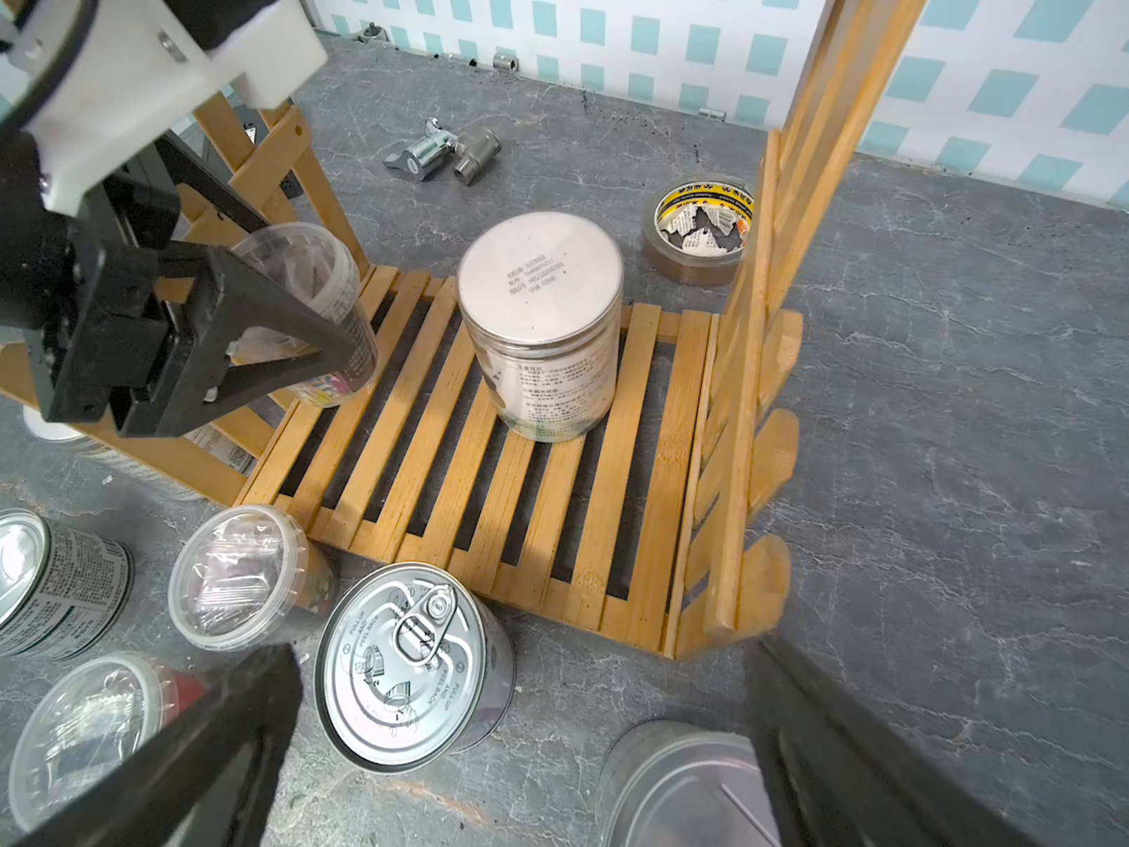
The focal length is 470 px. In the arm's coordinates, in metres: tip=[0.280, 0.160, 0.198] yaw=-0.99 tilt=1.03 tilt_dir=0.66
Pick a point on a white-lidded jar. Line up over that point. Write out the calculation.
White-lidded jar: pixel (540, 269)
Where the gripper would land: (566, 712)
Offset right in the image: about 0.001 m
Offset up in the image: about 0.180 m
Image right, in the arm's axes = (cos(yaw), sin(yaw)) = (cos(-0.99), sin(-0.99)) = (0.549, -0.836)
Image up, in the arm's axes = (-sin(yaw), cos(yaw)) = (0.836, 0.549)
Move = offset right * image right + offset up * image up = 0.001 * (0.549, -0.836) + 0.180 * (0.836, 0.549) = (0.151, 0.098) m
Target = tip + move = (0.280, 0.160) + (0.151, 0.098) = (0.431, 0.258) m
Length of the move = sqrt(0.151^2 + 0.098^2) = 0.180 m
Lined up to begin with (within 0.02 m)? 0.180 >= 0.02, so no
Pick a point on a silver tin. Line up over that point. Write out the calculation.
Silver tin: pixel (413, 677)
Where the gripper would land: (566, 712)
Offset right in the image: about -0.060 m
Offset up in the image: about 0.009 m
Image right, in the arm's axes = (cos(yaw), sin(yaw)) = (cos(-0.99), sin(-0.99)) = (0.549, -0.836)
Image up, in the arm's axes = (-sin(yaw), cos(yaw)) = (0.836, 0.549)
Move = offset right * image right + offset up * image up = -0.060 * (0.549, -0.836) + 0.009 * (0.836, 0.549) = (-0.025, 0.055) m
Target = tip + move = (0.280, 0.160) + (-0.025, 0.055) = (0.255, 0.215) m
Length of the move = sqrt((-0.025)^2 + 0.055^2) = 0.060 m
Lined up to begin with (within 0.02 m)? 0.060 >= 0.02, so no
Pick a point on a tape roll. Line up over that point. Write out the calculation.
Tape roll: pixel (696, 266)
Where the gripper would land: (566, 712)
Offset right in the image: about 0.115 m
Offset up in the image: about 0.279 m
Image right, in the arm's axes = (cos(yaw), sin(yaw)) = (cos(-0.99), sin(-0.99)) = (0.549, -0.836)
Image up, in the arm's axes = (-sin(yaw), cos(yaw)) = (0.836, 0.549)
Move = offset right * image right + offset up * image up = 0.115 * (0.549, -0.836) + 0.279 * (0.836, 0.549) = (0.296, 0.057) m
Target = tip + move = (0.280, 0.160) + (0.296, 0.057) = (0.576, 0.217) m
Length of the move = sqrt(0.296^2 + 0.057^2) = 0.301 m
Lined up to begin with (within 0.02 m)? 0.301 >= 0.02, so no
